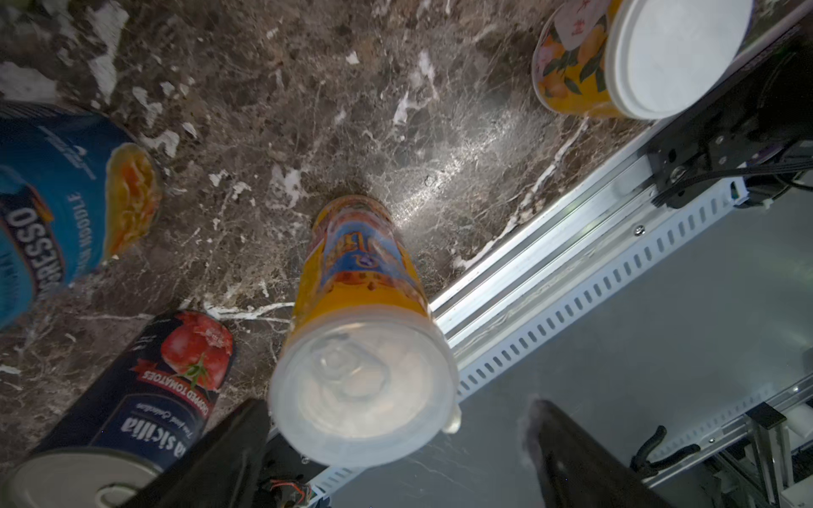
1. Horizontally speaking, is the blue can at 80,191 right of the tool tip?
no
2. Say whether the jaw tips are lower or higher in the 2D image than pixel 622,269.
lower
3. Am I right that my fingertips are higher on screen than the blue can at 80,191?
no
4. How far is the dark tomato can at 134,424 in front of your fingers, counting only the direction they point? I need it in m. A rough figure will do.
0.04 m
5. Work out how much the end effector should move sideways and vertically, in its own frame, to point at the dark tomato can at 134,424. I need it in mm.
left 144 mm and down 60 mm
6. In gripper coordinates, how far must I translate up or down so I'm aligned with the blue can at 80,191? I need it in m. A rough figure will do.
up 0.05 m
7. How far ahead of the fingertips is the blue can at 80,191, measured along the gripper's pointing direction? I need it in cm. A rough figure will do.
6 cm
